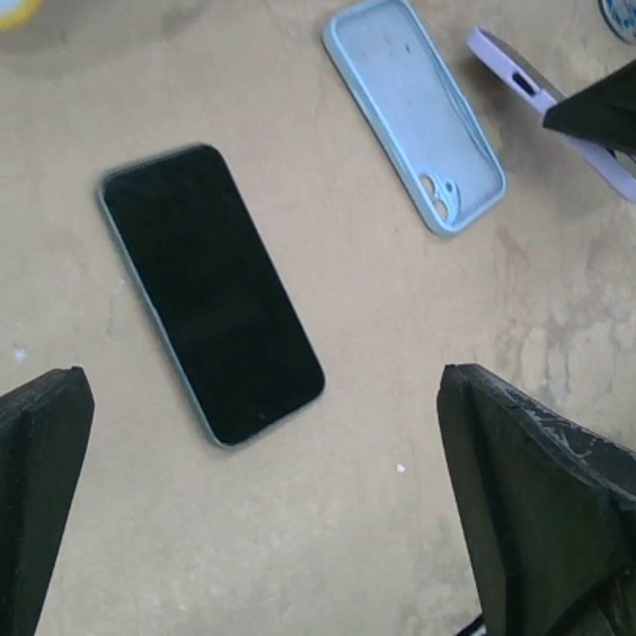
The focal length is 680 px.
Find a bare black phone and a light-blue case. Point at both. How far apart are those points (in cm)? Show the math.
Bare black phone: at (178, 219), depth ~ 33.5 cm
Light-blue case: at (377, 43), depth ~ 42.8 cm
Gap in the image plane ~ 16.1 cm
Depth gap = 42.8 - 33.5 = 9.3 cm
Total distance = sqrt(gap in the image plane**2 + depth gap**2) = sqrt(16.1**2 + 9.3**2) = 18.6 cm
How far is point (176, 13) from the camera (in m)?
0.36
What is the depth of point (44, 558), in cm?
12.2
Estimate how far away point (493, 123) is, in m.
0.47
